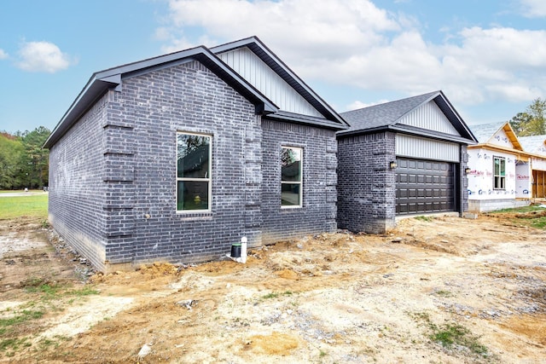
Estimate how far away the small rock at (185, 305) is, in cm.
518.8
